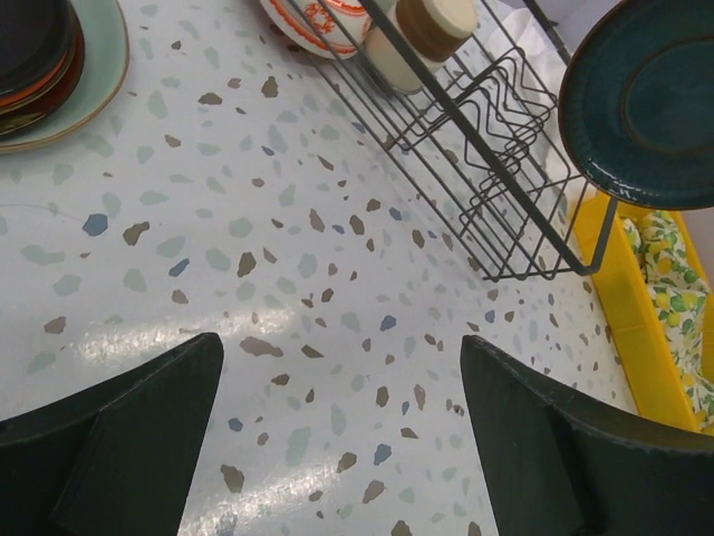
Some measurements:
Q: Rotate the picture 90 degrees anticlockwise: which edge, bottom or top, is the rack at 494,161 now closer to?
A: Top.
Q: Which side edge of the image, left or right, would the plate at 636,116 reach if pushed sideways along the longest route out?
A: Left.
